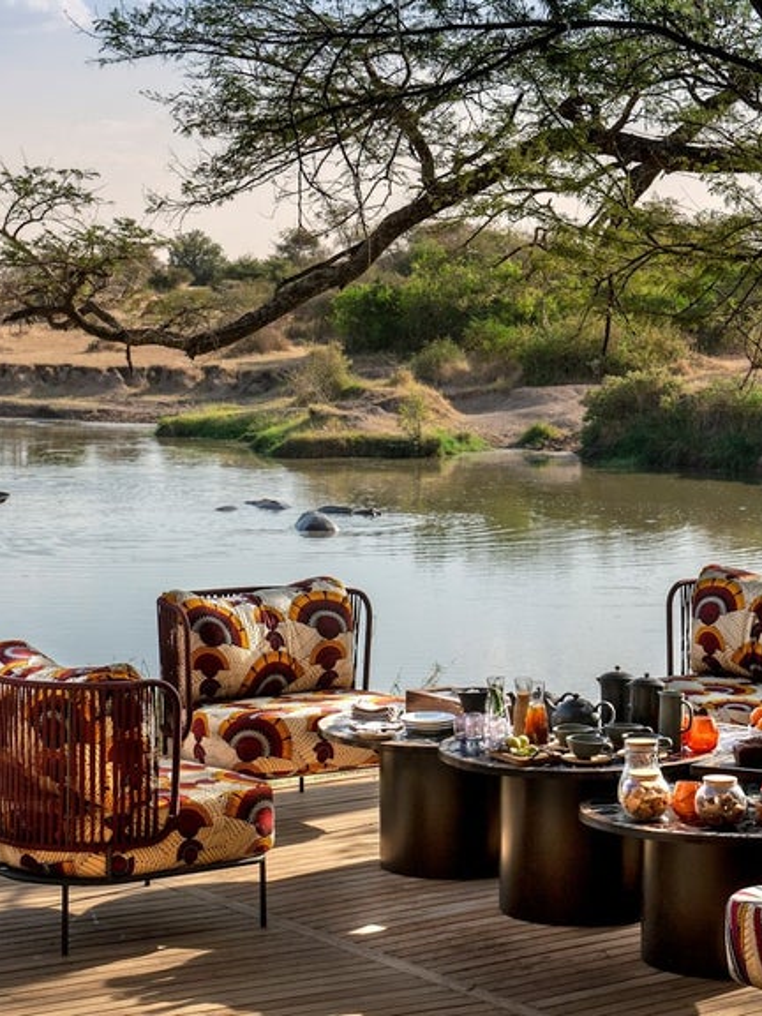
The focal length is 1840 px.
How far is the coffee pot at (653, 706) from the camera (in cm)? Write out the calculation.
Edges: (656, 678), (656, 733)
Real size ≈ 15.6 cm
Apparent size = 733 − 678 = 55 px
Depth = focal length × real size ÷ apparent size = 1840 × 15.6 ÷ 55 = 521.9 cm
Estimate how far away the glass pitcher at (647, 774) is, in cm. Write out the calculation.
Edges: (644, 736), (643, 823)
Real size ≈ 20.6 cm
Apparent size = √((644 − 643)² + (823 − 736)²) = 87 px
Depth = focal length × real size ÷ apparent size = 1840 × 20.6 ÷ 87 = 435.7 cm
